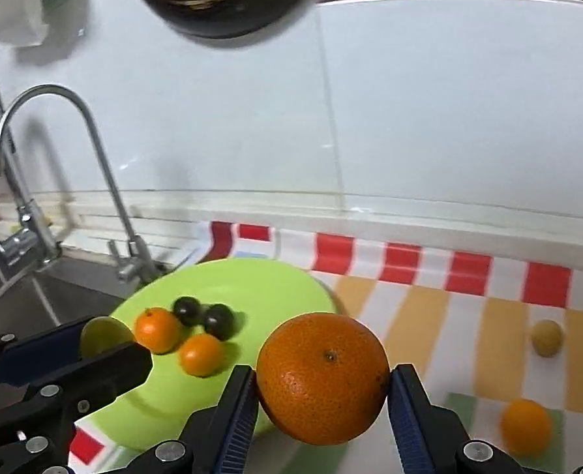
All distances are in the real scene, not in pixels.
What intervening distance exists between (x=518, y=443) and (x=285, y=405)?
168 mm

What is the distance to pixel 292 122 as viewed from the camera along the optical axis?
377 millimetres

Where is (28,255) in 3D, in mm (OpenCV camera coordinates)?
(-438, 21, 564)

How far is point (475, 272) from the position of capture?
1.089 feet

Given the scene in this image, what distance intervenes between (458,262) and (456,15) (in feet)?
0.705

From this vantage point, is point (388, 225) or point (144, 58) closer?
point (388, 225)

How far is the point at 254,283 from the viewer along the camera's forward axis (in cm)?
37.2

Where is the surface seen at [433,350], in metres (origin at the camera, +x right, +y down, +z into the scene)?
(0.106, 0.084, 0.279)

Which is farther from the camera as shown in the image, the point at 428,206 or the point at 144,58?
the point at 144,58

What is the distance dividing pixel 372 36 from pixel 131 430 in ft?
1.157

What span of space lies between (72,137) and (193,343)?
445 millimetres

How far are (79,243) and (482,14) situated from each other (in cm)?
61.5

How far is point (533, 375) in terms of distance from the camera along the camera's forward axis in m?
0.235

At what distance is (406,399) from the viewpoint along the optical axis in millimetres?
93

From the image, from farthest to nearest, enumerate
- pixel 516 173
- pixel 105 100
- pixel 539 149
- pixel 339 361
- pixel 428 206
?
pixel 105 100 → pixel 428 206 → pixel 516 173 → pixel 539 149 → pixel 339 361

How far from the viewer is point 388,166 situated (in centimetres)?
35.6

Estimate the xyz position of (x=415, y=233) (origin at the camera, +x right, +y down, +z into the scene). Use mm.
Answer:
(114, -4, 359)

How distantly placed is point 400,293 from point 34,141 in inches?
26.13

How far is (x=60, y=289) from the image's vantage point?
50.5cm

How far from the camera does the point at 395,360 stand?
0.915 ft

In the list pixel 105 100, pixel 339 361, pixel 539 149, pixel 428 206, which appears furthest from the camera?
pixel 105 100

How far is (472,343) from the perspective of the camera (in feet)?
0.903

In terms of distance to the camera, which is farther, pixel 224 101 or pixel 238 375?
pixel 224 101
